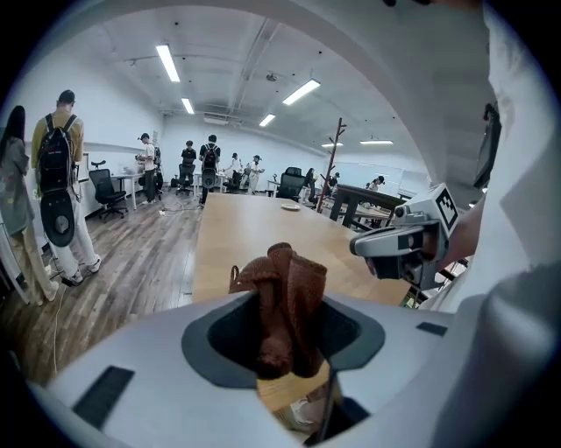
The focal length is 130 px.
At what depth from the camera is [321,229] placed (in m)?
0.65

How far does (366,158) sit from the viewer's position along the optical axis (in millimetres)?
4388

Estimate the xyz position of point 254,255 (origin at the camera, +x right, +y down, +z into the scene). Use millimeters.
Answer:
(-69, 84, 348)

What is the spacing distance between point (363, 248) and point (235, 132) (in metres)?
5.96

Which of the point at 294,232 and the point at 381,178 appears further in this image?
the point at 381,178

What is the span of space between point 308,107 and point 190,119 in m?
4.18

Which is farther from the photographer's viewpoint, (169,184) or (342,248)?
(169,184)

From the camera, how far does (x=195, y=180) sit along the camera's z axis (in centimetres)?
334.0

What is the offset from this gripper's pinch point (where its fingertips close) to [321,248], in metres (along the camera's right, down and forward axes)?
(0.141, 0.031, 0.353)

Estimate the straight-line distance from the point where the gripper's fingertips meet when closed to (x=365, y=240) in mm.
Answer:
114

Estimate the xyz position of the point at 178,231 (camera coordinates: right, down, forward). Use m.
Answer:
(-1.536, 0.097, 1.705)

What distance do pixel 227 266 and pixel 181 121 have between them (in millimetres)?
6057

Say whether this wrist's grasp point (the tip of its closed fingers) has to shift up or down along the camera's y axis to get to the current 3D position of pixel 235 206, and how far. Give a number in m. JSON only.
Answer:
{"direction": "up", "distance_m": 0.167}

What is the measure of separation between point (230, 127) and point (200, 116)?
1.23m

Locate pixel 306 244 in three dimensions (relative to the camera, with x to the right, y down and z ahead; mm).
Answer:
(95, 71, 469)

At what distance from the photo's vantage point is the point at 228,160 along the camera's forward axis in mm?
4682

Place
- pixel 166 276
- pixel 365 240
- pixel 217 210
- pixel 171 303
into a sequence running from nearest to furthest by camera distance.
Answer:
pixel 365 240
pixel 217 210
pixel 171 303
pixel 166 276

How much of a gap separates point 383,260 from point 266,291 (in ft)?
0.56

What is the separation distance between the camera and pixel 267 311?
3.79 inches

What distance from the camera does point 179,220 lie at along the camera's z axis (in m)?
2.04

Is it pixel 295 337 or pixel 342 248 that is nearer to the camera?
pixel 295 337

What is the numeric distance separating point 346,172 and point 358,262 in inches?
230.97

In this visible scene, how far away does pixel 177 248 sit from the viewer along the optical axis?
1.37m

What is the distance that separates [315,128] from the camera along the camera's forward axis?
176.40 inches

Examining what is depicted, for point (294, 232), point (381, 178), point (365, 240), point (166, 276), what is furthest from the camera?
point (381, 178)

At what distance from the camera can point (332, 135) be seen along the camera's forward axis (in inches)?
181.31

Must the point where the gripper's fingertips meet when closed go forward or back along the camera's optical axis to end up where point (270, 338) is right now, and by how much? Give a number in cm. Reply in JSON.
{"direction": "back", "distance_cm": 2.4}
